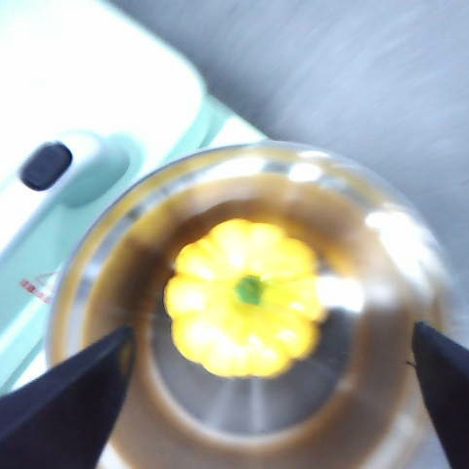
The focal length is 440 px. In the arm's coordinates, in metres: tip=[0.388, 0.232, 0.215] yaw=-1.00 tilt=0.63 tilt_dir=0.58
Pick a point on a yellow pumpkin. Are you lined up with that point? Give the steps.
Yellow pumpkin: pixel (243, 296)
Where the gripper would land, going straight down: (273, 342)
Error right in the picture: about -0.014 m
Error up in the picture: about 0.019 m
Picture right, in the arm's axes = (cos(yaw), sin(yaw)) = (cos(-1.00), sin(-1.00)) = (0.540, -0.841)
Picture up, in the arm's axes = (-sin(yaw), cos(yaw)) = (0.841, 0.540)
Move = error right * picture right + error up * picture up = -0.014 * (0.540, -0.841) + 0.019 * (0.841, 0.540) = (0.008, 0.022) m
New position = tip + move = (0.388, 0.232) + (0.008, 0.022) = (0.396, 0.254) m
Length of the move = sqrt(0.008^2 + 0.022^2) = 0.023 m
Lined up (within 0.02 m)? 0.023 >= 0.02, so no
